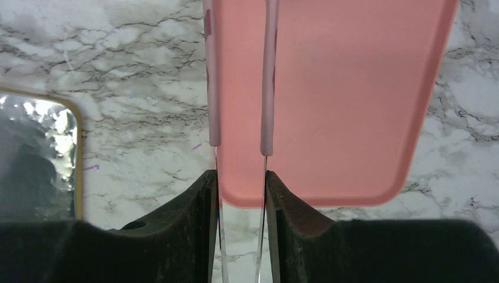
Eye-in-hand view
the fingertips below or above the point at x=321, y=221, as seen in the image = above
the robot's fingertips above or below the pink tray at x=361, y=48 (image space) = below
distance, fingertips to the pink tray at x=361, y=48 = 19 centimeters
